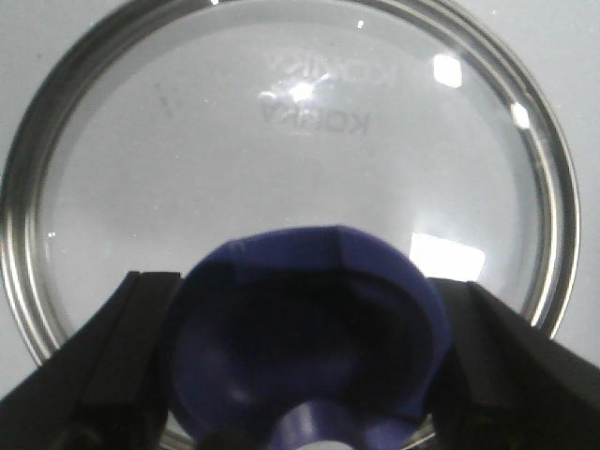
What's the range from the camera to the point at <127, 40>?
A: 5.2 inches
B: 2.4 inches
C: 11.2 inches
A
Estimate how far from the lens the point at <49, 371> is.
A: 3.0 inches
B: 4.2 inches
A
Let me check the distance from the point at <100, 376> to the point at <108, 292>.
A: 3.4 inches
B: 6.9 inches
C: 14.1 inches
A
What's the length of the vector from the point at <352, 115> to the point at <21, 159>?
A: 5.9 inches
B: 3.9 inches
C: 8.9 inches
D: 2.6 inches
B
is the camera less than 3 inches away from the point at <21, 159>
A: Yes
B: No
B
